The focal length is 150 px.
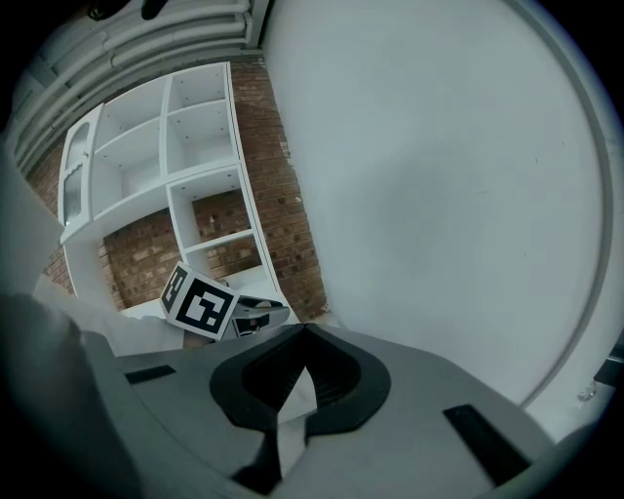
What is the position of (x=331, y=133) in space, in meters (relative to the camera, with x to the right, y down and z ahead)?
(0.070, -0.423, 0.444)

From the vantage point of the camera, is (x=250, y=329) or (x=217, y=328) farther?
(x=250, y=329)

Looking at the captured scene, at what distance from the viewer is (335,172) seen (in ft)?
1.652

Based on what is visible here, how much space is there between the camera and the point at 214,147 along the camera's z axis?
589 millimetres

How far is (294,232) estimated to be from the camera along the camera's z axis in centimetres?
85.6

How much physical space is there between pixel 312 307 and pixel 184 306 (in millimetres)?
884

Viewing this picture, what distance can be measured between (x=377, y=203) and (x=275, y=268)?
649 mm

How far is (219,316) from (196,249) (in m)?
0.401

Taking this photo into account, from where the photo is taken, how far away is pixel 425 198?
26.1cm

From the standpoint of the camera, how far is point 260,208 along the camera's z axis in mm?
778

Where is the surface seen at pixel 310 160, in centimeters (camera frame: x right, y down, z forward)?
(-0.4, -42.4, 62.7)

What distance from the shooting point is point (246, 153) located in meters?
0.711

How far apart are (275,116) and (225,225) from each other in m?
0.759

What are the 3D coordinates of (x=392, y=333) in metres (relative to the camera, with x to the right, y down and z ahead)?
(0.306, 0.314, 0.472)

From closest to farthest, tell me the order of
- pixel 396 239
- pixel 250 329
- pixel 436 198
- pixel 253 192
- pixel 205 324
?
pixel 205 324 < pixel 250 329 < pixel 436 198 < pixel 396 239 < pixel 253 192

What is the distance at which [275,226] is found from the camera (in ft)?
2.678

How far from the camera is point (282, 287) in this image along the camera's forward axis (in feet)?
2.834

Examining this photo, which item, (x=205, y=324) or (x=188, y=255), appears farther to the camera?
(x=188, y=255)

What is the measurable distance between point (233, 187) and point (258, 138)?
15.15 inches

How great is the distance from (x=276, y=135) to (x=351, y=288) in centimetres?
97.0

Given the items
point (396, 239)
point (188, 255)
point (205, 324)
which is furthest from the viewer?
point (188, 255)

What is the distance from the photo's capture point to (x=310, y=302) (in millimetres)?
931

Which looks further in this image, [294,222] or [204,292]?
[294,222]
